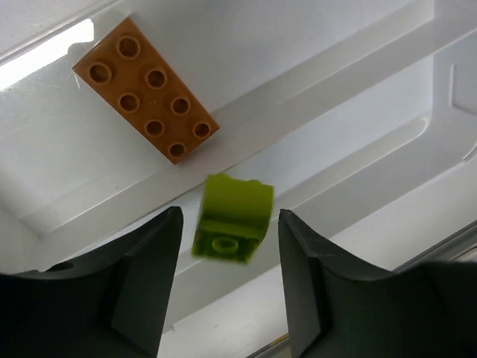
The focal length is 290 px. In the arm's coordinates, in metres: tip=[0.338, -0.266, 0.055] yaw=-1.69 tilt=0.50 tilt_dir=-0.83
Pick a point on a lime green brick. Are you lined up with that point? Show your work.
Lime green brick: pixel (232, 218)
Spot straight below the gripper: (226, 214)
Offset right in the picture ~ -0.001 m
Offset up in the picture ~ 0.007 m
Picture right, in the arm's axes = (cos(yaw), sin(yaw)) = (cos(-1.69), sin(-1.69)) = (-0.119, -0.993)
Picture up, in the arm's axes = (-sin(yaw), cos(yaw)) = (0.993, -0.119)
Move = offset right * picture right + offset up * picture up = -0.001 * (-0.119, -0.993) + 0.007 * (0.993, -0.119) = (0.007, 0.000) m
Target = tip + move = (0.338, -0.266) + (0.007, 0.000) = (0.345, -0.266) m
Distance to move = sqrt(0.007**2 + 0.000**2) = 0.007 m
Lined up (within 0.02 m)? 0.007 < 0.02, so yes
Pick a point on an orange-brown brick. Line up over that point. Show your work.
Orange-brown brick: pixel (147, 90)
Spot straight below the gripper: (226, 214)
Offset right in the picture ~ -0.029 m
Offset up in the picture ~ 0.060 m
Picture right, in the arm's axes = (cos(yaw), sin(yaw)) = (cos(-1.69), sin(-1.69)) = (-0.119, -0.993)
Picture up, in the arm's axes = (-sin(yaw), cos(yaw)) = (0.993, -0.119)
Move = offset right * picture right + offset up * picture up = -0.029 * (-0.119, -0.993) + 0.060 * (0.993, -0.119) = (0.063, 0.022) m
Target = tip + move = (0.338, -0.266) + (0.063, 0.022) = (0.401, -0.244) m
Distance to move = sqrt(0.063**2 + 0.022**2) = 0.067 m
Already lined up (within 0.02 m)? 0.067 >= 0.02, so no
